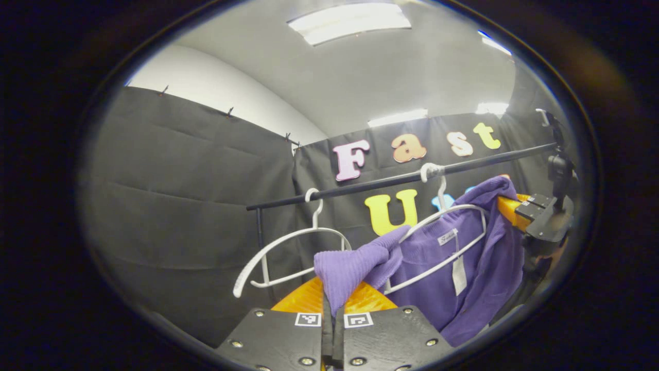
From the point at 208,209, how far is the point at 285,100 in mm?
2256

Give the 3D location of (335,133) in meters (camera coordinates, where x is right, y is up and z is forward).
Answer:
(0.135, 1.221, 3.236)

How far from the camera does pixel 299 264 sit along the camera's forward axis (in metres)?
1.009

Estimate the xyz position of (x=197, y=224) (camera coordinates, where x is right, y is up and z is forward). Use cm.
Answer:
(-66.9, -22.3, 62.3)

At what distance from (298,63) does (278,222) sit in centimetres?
209.3

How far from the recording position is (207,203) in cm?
71.6

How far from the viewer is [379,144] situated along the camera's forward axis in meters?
1.150

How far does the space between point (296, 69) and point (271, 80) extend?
1.342 feet

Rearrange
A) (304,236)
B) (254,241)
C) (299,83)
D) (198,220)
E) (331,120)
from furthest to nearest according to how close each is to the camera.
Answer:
(331,120), (299,83), (304,236), (254,241), (198,220)

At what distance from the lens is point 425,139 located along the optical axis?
3.183ft

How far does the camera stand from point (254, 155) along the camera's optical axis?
44.42 inches

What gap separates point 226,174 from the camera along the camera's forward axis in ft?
2.899

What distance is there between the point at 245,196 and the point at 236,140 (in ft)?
1.560

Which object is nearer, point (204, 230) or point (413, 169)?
point (204, 230)

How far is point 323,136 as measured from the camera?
288.3 cm

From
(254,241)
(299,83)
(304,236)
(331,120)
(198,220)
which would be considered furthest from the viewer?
(331,120)

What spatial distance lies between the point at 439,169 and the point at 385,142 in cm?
98.2

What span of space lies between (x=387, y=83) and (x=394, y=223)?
2161 millimetres

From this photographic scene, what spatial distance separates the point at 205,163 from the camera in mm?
772

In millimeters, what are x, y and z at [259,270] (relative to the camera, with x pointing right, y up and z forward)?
(-428, -589, 824)

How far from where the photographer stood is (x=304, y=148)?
4.718ft

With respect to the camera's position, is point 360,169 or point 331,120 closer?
point 360,169

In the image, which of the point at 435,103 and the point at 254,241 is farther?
the point at 435,103
